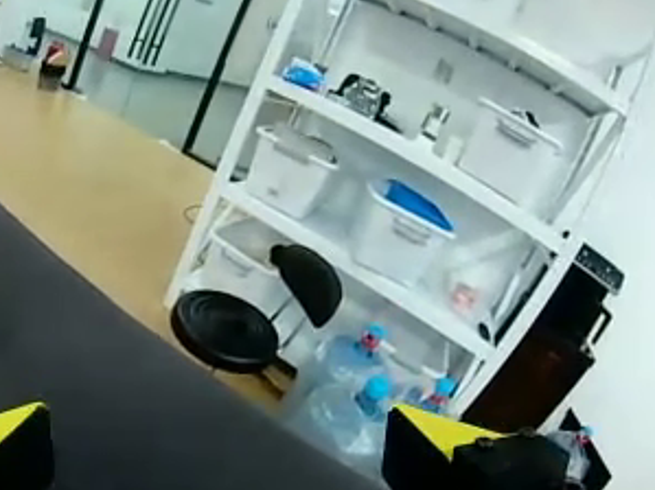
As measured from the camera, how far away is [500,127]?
4.173 feet

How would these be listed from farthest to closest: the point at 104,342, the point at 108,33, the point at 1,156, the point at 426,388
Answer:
the point at 108,33 > the point at 1,156 > the point at 426,388 > the point at 104,342

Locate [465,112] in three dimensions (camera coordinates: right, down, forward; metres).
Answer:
(0.563, -0.516, 1.736)

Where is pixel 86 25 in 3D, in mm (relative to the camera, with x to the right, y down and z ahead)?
(-2137, -2089, 3522)

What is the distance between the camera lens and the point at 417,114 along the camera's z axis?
1.801m

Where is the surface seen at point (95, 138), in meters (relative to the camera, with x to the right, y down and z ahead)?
(-1.645, -0.784, 2.975)

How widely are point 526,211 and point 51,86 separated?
155.44 inches

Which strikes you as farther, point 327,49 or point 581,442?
point 327,49

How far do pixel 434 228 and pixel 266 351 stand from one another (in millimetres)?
619

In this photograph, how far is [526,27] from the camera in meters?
1.563

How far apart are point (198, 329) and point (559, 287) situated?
1.304 meters

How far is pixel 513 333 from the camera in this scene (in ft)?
4.496

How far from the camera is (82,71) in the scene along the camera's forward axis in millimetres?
3669

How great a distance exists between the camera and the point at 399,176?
5.952 feet

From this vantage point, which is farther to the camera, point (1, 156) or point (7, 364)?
point (1, 156)

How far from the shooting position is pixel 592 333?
1587 millimetres

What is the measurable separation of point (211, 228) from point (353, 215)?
1.712 feet

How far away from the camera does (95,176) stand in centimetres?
248.4

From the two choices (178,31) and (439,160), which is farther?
(178,31)

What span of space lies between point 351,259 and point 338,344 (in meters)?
0.283

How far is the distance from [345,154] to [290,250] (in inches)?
26.79

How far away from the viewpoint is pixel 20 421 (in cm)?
7.4

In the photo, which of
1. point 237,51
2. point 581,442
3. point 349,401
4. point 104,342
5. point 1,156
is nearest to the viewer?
point 104,342
